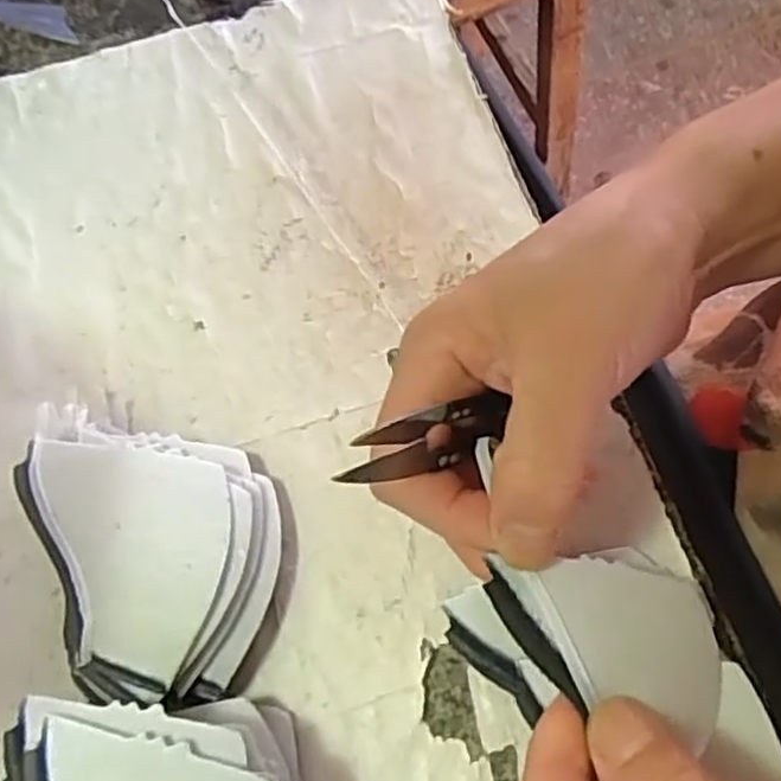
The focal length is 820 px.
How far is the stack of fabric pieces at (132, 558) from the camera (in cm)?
28.7
